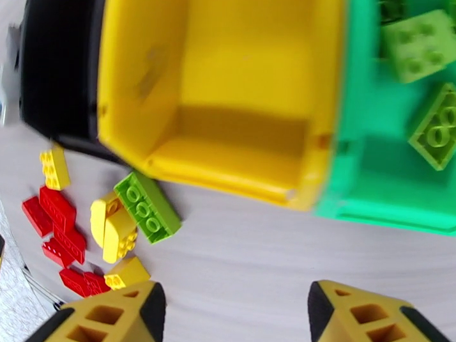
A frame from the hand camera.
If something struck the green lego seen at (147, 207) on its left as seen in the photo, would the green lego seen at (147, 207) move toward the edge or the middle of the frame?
the middle

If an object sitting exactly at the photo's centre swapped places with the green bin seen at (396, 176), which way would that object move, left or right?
right

